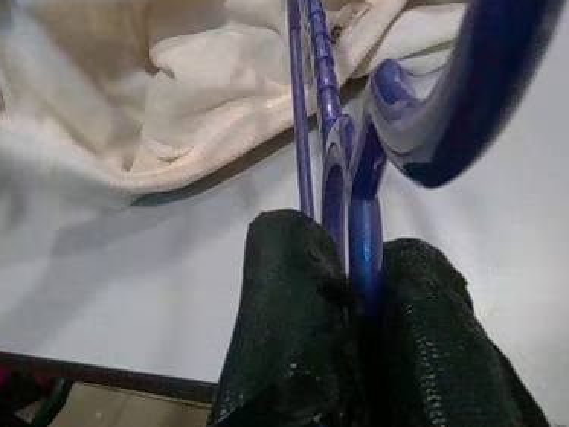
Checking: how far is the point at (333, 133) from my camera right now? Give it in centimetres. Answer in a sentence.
The point at (333, 133) lies at roughly 13.0 cm from the camera.
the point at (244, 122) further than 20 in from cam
No
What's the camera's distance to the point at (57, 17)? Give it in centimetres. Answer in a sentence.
Looking through the camera, the point at (57, 17) is about 24.9 cm away.
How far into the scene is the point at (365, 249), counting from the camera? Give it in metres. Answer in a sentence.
The point at (365, 249) sits 0.083 m from the camera.
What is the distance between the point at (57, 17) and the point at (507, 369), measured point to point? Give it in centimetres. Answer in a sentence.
As the crow flies, the point at (57, 17) to the point at (507, 369) is 23.4 cm.
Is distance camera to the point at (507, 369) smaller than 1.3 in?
No
